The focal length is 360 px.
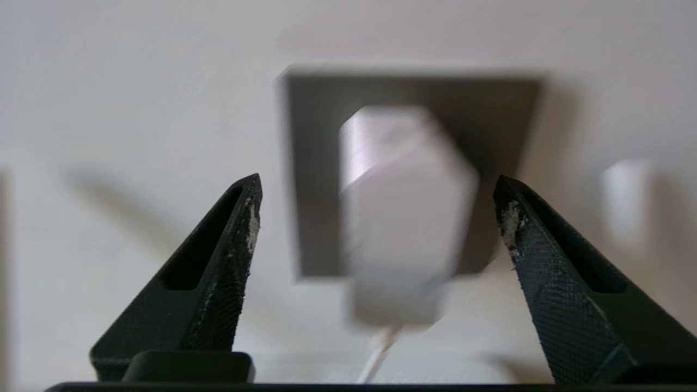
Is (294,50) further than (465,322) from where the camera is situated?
No

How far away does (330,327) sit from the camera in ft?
0.617

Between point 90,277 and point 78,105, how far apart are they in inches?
3.37

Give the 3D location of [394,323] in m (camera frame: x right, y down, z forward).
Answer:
(0.014, 0.037, 0.108)

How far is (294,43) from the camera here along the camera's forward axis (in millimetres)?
121

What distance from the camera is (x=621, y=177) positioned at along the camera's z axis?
0.148 meters

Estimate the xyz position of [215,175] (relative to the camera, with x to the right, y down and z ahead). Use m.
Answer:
(-0.054, -0.011, 0.144)

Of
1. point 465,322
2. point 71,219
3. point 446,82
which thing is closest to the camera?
point 446,82

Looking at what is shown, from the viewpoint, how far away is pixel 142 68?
4.88 inches

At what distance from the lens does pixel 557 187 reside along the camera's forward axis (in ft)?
0.491

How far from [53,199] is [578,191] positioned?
22.3 cm

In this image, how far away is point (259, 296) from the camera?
0.582 ft

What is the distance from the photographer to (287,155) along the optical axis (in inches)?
5.42

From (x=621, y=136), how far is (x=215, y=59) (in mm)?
158

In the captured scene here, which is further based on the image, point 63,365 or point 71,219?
point 63,365

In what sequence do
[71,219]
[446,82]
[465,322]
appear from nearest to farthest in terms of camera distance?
[446,82] < [71,219] < [465,322]

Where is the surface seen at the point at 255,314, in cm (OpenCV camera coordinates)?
(-4.8, 5.8, 18.3)

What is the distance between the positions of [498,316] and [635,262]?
0.229ft

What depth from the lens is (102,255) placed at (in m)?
0.163

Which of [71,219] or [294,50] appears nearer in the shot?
[294,50]

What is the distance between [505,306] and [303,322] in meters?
0.104

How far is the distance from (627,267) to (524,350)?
0.068m

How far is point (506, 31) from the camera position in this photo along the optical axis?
0.401ft
